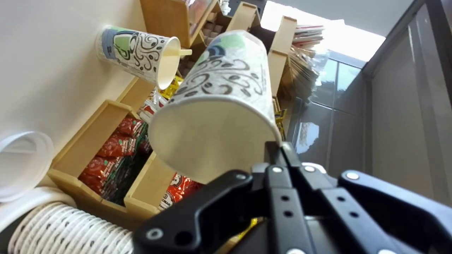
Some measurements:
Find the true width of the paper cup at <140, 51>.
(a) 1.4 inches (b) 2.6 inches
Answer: (b)
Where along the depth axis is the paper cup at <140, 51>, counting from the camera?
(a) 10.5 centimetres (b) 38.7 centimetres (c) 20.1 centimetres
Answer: (b)
